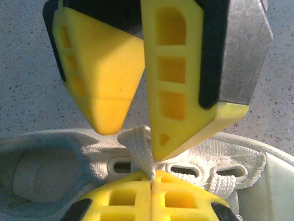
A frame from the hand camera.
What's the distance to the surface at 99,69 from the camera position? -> about 9.4 cm
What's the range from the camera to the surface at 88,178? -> about 9.8 cm
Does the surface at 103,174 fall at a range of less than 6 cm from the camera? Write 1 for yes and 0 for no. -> 0
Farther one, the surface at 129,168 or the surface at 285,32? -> the surface at 285,32
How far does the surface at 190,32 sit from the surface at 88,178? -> about 8.5 cm
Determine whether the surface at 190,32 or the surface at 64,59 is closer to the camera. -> the surface at 190,32
